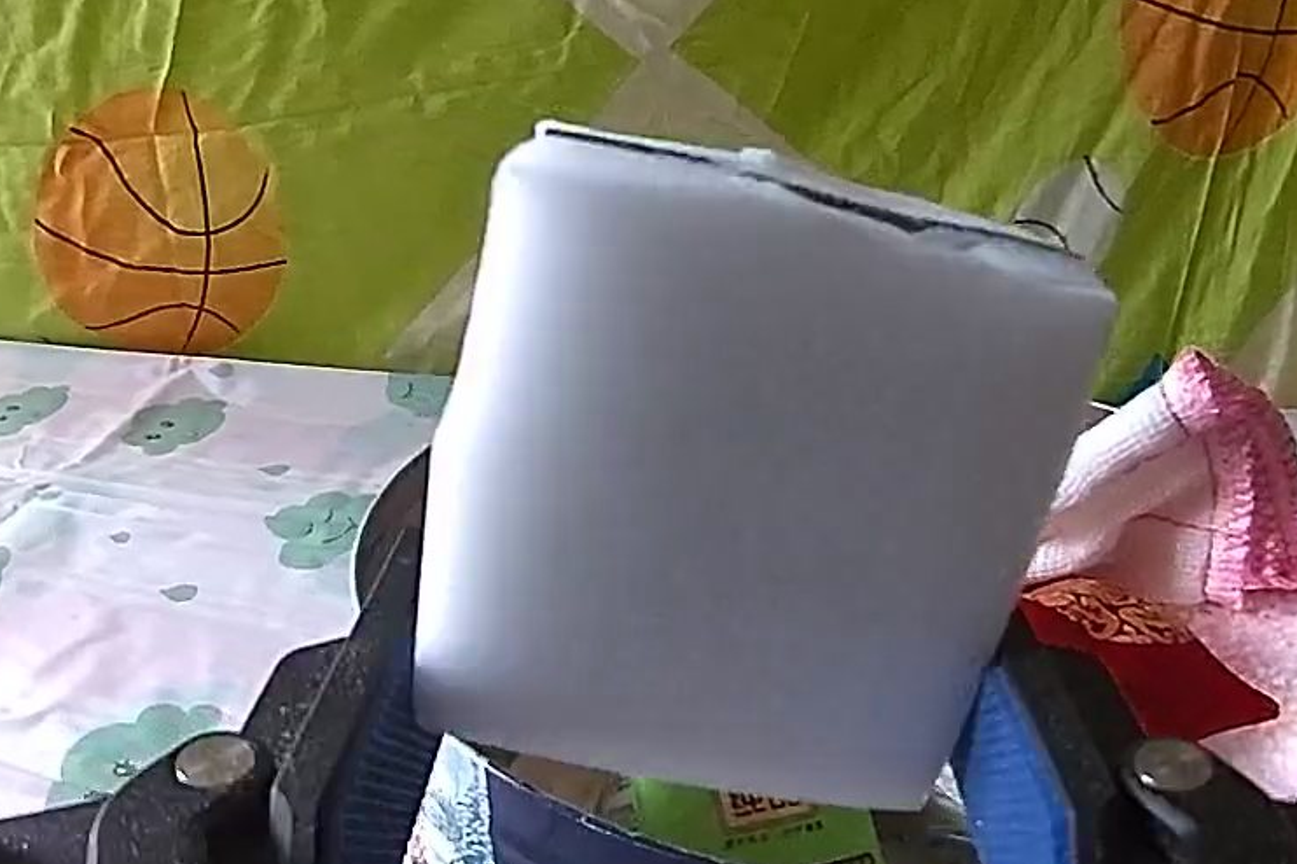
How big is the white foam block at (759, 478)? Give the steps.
Physical size ~ 5.2 cm
Endpoints: (447, 407), (1033, 542)
Apparent size = sqrt((1033 - 447)**2 + (542 - 407)**2) = 601 px
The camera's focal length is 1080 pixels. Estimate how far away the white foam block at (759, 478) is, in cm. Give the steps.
Depth = focal length * physical size / apparent size = 1080 * 5.2 / 601 = 9.3 cm
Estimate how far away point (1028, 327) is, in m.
0.08
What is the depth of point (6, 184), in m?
0.49
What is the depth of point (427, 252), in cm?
52.0
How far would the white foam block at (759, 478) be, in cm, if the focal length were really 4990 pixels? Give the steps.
Depth = focal length * physical size / apparent size = 4990 * 5.2 / 601 = 43.2 cm
